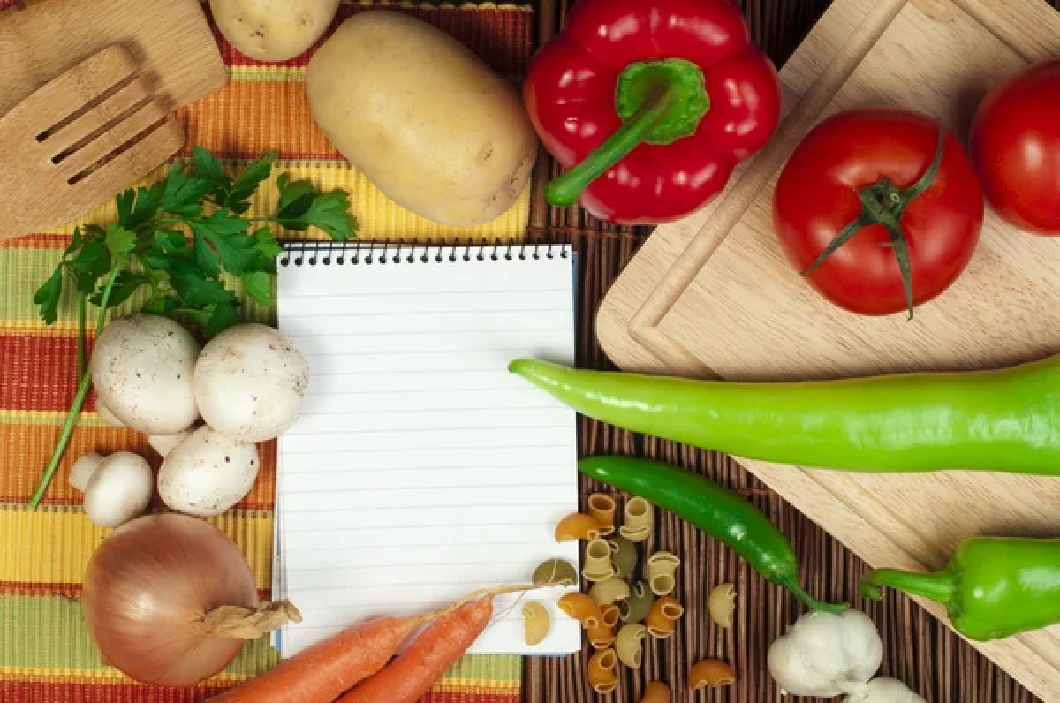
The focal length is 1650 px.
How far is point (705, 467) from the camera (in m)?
0.623
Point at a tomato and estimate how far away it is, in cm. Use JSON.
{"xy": [878, 209], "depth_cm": 53.0}
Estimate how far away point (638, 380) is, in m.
0.596
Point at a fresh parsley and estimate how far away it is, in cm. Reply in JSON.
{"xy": [182, 253], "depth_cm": 59.7}
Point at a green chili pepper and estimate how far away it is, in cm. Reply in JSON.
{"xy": [709, 516], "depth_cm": 61.0}
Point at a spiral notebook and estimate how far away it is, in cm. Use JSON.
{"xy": [423, 435], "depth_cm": 62.3}
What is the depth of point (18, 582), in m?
0.628
